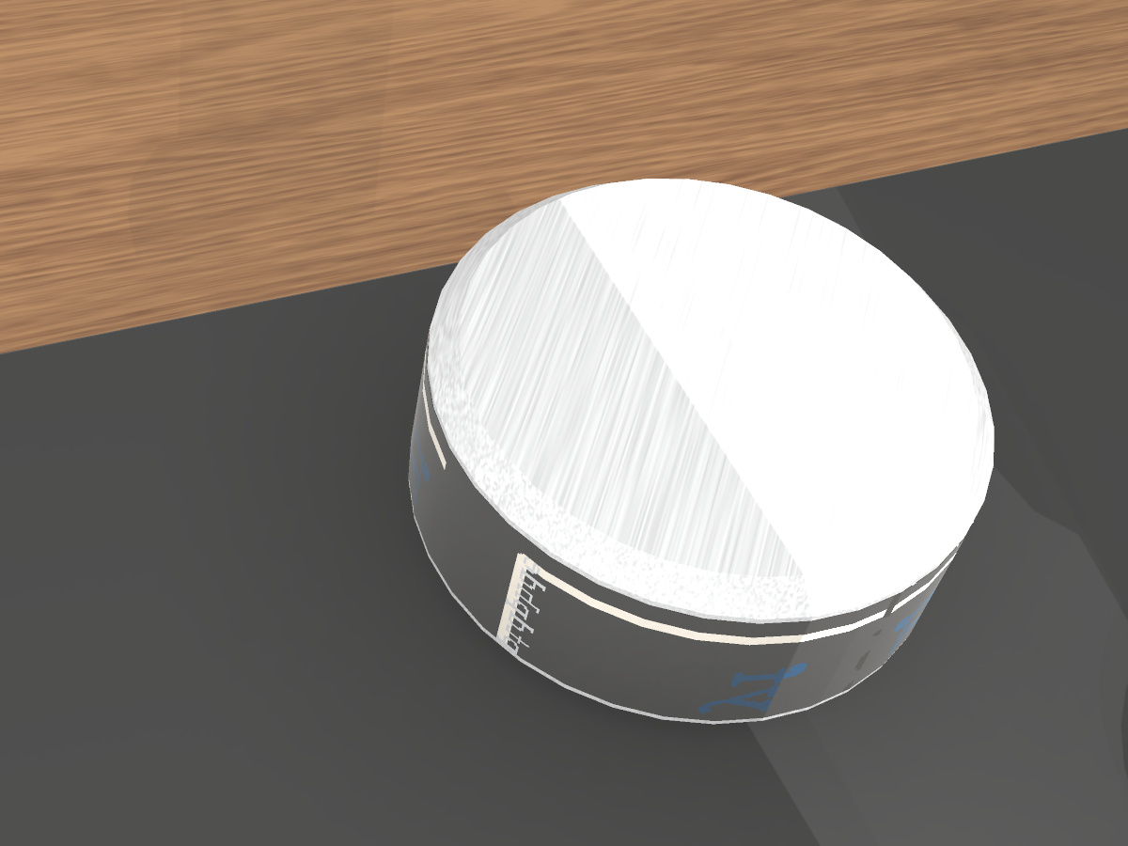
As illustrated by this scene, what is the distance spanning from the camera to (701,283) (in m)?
0.269

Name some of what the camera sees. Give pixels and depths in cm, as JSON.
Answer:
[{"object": "can", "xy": [694, 448], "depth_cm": 24.8}]

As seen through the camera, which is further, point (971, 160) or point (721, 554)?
point (971, 160)

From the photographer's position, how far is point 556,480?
0.787 ft

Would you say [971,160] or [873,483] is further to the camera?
[971,160]

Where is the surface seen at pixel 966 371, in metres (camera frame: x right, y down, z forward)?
(0.060, -0.008, 0.267)

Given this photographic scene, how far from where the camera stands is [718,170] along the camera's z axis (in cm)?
171.7

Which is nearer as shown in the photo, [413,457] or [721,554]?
[721,554]

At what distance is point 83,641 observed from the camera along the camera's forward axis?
0.252 meters

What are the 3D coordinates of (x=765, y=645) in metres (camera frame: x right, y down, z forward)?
(0.027, 0.030, 0.241)

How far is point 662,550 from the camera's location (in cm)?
23.5

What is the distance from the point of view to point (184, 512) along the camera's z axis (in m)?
0.269

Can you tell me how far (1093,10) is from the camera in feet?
6.577

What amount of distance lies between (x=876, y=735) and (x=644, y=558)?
0.054 m

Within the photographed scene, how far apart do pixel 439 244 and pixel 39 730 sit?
1.361 meters

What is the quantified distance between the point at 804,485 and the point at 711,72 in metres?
1.613

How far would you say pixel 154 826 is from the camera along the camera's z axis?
0.774ft

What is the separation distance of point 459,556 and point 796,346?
0.192ft
